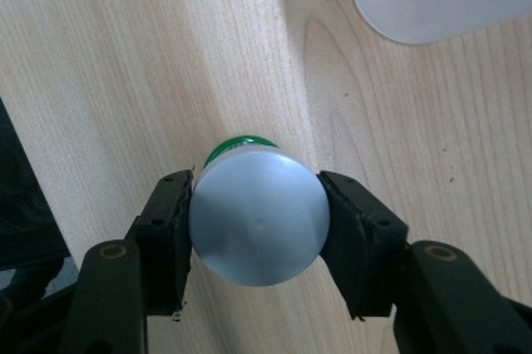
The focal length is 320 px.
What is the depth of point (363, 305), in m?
0.074
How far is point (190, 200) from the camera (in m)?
0.086
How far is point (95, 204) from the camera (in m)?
0.144
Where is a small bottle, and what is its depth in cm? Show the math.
Pixel: (257, 219)
Edge pixels: (193, 188), (324, 244)
Apparent size = sqrt((324 - 193)**2 + (244 - 188)**2) = 142 px
True size ~ 3.8 cm
Depth = focal length * true size / apparent size = 320 * 3.8 / 142 = 8.6 cm
